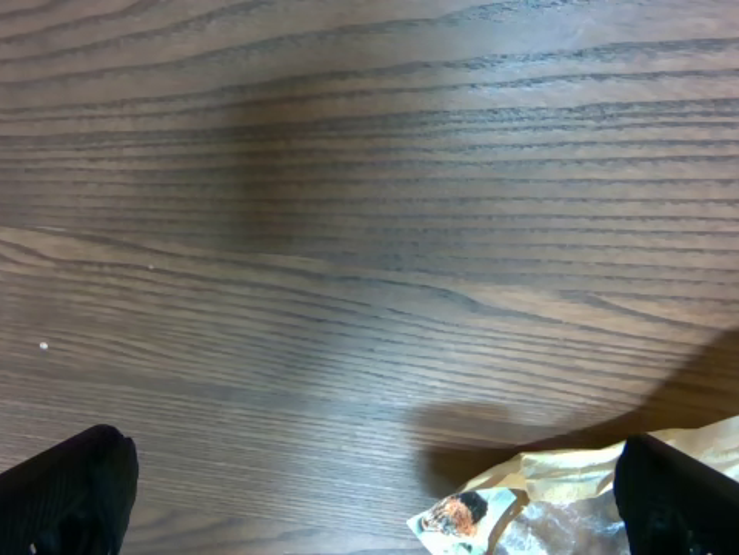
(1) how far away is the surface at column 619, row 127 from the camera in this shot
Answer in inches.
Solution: 7.6 inches.
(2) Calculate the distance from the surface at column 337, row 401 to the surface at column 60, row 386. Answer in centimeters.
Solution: 14.4 centimeters.
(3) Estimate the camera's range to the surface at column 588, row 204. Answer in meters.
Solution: 0.206 meters.
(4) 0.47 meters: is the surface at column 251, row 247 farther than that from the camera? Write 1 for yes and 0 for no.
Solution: 0
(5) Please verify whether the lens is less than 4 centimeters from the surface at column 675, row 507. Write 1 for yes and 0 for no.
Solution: 0
